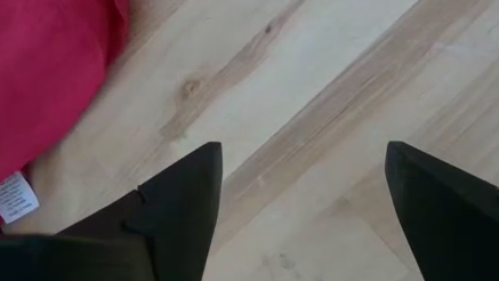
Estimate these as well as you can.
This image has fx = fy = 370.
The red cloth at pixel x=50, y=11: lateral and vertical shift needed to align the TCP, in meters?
left: 0.151 m; up: 0.027 m
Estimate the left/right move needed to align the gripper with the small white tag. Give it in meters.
left: 0.179 m
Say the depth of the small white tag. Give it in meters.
0.236 m
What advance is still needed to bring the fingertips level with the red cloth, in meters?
0.138 m
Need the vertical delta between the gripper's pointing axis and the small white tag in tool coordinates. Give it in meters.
down: 0.086 m
